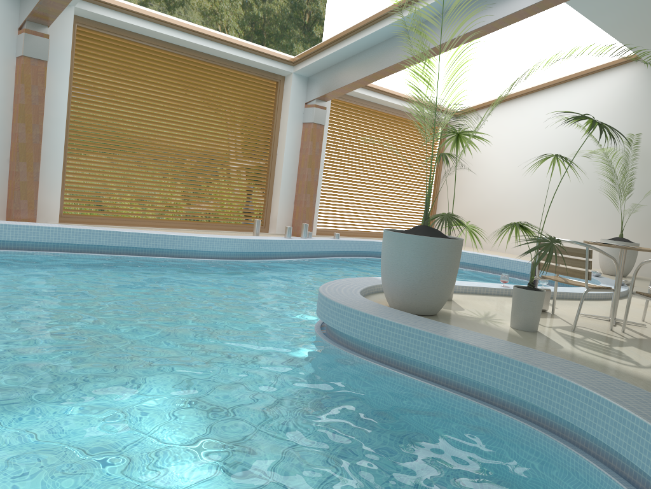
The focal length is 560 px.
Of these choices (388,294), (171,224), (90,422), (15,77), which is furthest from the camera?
(171,224)

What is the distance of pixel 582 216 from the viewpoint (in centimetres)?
1188

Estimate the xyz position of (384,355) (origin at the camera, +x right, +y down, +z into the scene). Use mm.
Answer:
(422, 787, 4000)

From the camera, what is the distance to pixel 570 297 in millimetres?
6525

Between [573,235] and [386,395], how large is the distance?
10.0m

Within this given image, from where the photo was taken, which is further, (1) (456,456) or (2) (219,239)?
(2) (219,239)

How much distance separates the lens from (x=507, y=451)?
2744 millimetres

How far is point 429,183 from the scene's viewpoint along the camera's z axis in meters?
4.59

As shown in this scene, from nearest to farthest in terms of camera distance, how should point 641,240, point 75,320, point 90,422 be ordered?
point 90,422, point 75,320, point 641,240

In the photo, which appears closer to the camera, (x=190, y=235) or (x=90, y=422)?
(x=90, y=422)

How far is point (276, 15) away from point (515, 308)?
18.9 metres

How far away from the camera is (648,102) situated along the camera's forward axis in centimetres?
1101

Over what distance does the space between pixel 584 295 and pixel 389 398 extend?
2.26 metres

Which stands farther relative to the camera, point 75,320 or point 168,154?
point 168,154

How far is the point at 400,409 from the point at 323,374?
24.7 inches

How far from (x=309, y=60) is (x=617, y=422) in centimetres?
885

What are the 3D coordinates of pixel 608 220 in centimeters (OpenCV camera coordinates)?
(578, -49, 1150)

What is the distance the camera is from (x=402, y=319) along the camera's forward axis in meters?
3.90

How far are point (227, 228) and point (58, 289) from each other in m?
5.27

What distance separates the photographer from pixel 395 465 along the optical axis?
8.06 ft

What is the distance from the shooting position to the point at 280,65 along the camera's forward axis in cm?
1035

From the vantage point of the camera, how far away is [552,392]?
2975 millimetres

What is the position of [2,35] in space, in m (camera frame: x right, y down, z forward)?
(-4.19, -2.71, 7.31)
